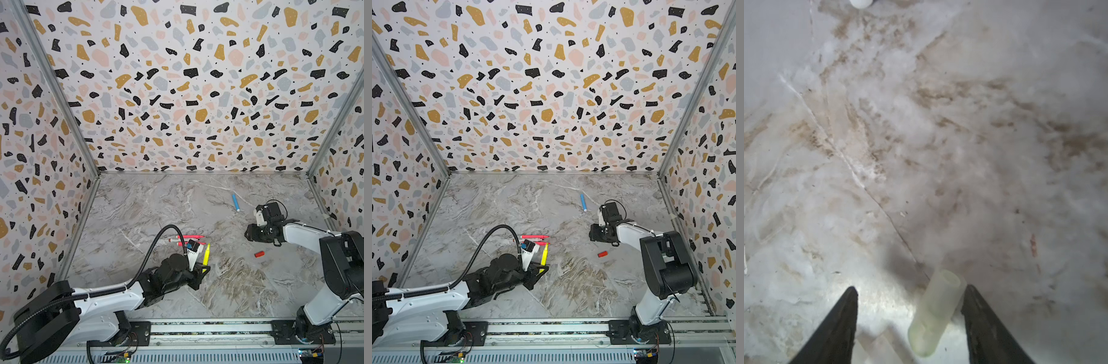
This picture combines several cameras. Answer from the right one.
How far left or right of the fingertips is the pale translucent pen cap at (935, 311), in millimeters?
Right: 13 mm
